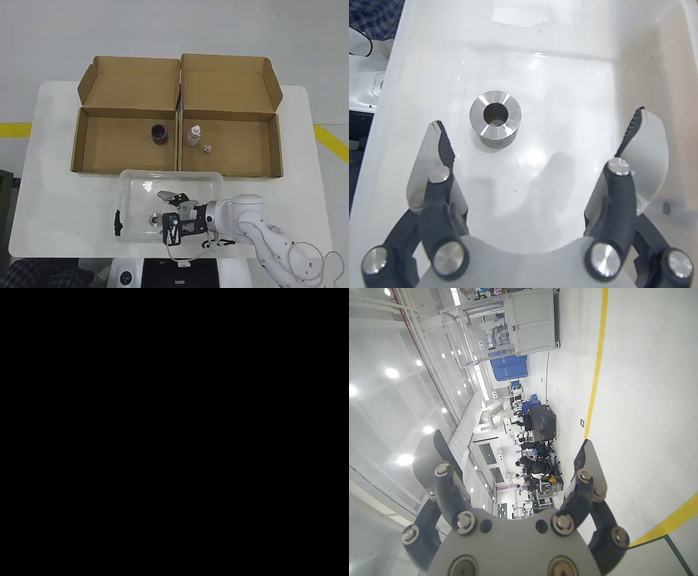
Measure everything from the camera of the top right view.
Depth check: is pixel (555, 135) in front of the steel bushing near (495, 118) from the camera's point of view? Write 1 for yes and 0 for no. 0
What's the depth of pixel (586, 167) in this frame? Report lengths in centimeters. Approximately 21 cm
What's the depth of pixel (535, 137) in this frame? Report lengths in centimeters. Approximately 21 cm
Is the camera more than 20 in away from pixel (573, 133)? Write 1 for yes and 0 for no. 0
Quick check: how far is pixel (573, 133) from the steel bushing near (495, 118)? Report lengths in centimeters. Approximately 9 cm
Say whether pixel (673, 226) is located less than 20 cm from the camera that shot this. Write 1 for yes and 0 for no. 1
